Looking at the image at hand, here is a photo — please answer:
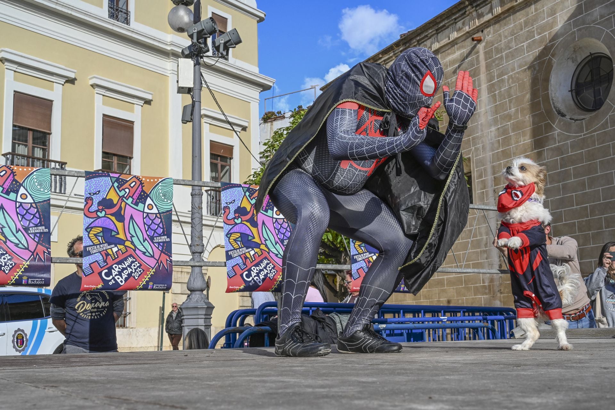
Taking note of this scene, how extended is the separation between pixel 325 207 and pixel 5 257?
3191 millimetres

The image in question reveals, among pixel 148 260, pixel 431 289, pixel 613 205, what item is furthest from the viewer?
pixel 431 289

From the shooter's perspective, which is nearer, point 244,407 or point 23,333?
point 244,407

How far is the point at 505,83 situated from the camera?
50.9 ft

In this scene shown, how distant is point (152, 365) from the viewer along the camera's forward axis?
2.51 metres

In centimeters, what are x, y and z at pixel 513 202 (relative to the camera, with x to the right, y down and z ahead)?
(137, -2, 434)

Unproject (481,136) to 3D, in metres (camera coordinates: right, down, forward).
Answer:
(4.29, -1.70, 16.14)

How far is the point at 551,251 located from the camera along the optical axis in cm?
705

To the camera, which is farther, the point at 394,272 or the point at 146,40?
the point at 146,40

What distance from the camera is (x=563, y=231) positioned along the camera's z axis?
1388cm

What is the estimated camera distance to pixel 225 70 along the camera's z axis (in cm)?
2303

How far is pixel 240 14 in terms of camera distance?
2462 cm

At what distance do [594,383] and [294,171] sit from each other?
231 centimetres

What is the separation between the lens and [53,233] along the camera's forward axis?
55.2 feet

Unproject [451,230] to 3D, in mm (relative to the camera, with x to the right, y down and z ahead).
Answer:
(845, 148, 3836)

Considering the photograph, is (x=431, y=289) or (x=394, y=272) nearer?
(x=394, y=272)

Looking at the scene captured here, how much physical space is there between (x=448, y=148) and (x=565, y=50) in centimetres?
1176

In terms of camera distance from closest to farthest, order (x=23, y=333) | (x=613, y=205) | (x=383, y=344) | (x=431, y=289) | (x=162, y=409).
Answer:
1. (x=162, y=409)
2. (x=383, y=344)
3. (x=23, y=333)
4. (x=613, y=205)
5. (x=431, y=289)

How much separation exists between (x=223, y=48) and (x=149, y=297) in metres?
11.2

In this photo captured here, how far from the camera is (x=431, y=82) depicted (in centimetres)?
362

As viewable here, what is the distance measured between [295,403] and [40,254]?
479 cm

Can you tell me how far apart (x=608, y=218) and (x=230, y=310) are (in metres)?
13.2

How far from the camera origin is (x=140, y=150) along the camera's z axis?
20703mm
